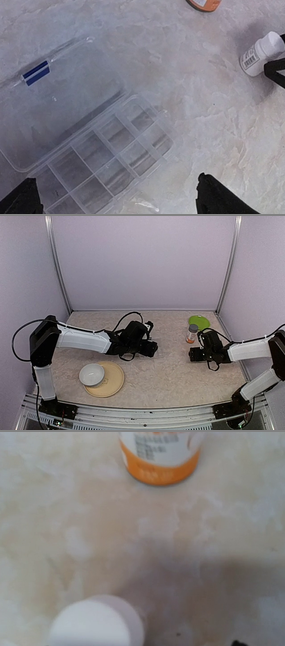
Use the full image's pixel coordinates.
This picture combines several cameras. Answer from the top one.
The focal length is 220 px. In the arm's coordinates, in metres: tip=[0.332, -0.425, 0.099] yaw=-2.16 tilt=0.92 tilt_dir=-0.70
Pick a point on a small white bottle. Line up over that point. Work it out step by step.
Small white bottle: at (259, 55)
Going straight down, the gripper lands at: (104, 186)
Offset right in the picture ~ 0.174 m
Offset up in the picture ~ 0.121 m
Picture right, in the arm's axes = (cos(yaw), sin(yaw)) = (cos(-2.16), sin(-2.16)) = (-0.556, -0.831)
Picture up, in the arm's axes = (-sin(yaw), cos(yaw)) = (0.831, -0.556)
Move = offset right * picture right + offset up * picture up = 0.174 * (-0.556, -0.831) + 0.121 * (0.831, -0.556) = (0.004, -0.212) m
New position = tip + move = (0.332, -0.425) + (0.004, -0.212) = (0.336, -0.637) m
Distance to move = sqrt(0.004**2 + (-0.212)**2) = 0.212 m
Lined up to begin with (within 0.02 m)? 0.212 >= 0.02, so no
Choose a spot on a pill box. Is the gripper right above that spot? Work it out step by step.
Pill box: at (160, 131)
Going straight down, the gripper lands at: (104, 186)
Offset right in the picture ~ 0.054 m
Offset up in the picture ~ 0.049 m
Picture right, in the arm's axes = (cos(yaw), sin(yaw)) = (cos(-2.16), sin(-2.16)) = (-0.556, -0.831)
Picture up, in the arm's axes = (-sin(yaw), cos(yaw)) = (0.831, -0.556)
Move = offset right * picture right + offset up * picture up = 0.054 * (-0.556, -0.831) + 0.049 * (0.831, -0.556) = (0.011, -0.072) m
New position = tip + move = (0.332, -0.425) + (0.011, -0.072) = (0.343, -0.497) m
Distance to move = sqrt(0.011**2 + (-0.072)**2) = 0.073 m
Lined up (within 0.02 m)? 0.073 >= 0.02, so no
